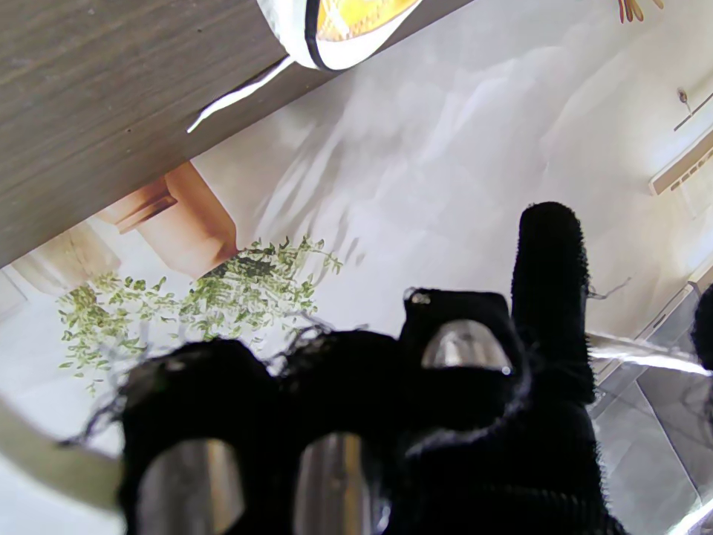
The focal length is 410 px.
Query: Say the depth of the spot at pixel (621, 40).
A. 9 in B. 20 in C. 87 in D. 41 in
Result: B.
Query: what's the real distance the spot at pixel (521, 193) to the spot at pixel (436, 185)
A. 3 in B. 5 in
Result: B.
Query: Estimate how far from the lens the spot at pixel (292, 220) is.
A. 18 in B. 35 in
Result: A.
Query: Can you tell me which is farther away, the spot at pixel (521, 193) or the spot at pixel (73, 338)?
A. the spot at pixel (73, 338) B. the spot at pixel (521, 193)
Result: B.
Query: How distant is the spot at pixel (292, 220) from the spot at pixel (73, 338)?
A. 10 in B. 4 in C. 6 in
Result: A.
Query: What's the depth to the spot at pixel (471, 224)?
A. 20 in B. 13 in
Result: A.
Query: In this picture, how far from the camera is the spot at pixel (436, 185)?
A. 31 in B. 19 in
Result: B.
